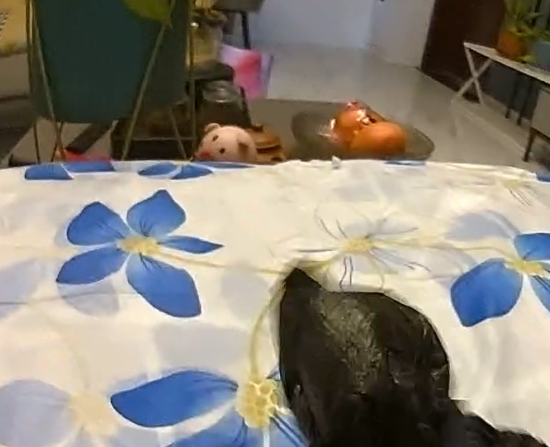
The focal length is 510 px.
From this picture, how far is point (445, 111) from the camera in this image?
2.859m

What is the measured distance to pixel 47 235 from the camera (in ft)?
0.867

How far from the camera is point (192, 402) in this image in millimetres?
168

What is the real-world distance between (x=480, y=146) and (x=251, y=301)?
2.360 meters

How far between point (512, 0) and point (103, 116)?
2.812 metres

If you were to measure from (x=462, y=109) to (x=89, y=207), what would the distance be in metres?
3.052

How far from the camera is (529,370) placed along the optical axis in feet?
0.564

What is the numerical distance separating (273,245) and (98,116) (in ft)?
1.000

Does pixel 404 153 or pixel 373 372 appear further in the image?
pixel 404 153

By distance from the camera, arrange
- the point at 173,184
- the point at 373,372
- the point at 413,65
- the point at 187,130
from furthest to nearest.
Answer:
the point at 413,65 > the point at 187,130 > the point at 173,184 > the point at 373,372

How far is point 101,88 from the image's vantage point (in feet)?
1.533

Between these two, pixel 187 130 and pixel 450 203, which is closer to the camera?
pixel 450 203

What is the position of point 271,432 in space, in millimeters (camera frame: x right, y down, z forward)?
(-3, 68, 158)

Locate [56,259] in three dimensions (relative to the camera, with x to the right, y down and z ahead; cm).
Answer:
(-11.5, 1.4, 24.5)

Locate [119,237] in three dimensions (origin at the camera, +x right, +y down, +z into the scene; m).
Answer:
(-0.085, 0.005, 0.266)

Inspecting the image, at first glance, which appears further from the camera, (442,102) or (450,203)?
(442,102)

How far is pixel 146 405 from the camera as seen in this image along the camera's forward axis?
0.542 ft

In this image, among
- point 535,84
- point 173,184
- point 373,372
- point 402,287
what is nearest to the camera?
point 373,372

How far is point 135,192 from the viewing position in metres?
0.318

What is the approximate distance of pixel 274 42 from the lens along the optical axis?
445.6cm

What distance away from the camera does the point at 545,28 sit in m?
2.575

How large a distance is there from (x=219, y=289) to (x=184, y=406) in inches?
2.86

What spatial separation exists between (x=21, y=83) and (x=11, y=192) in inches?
49.68
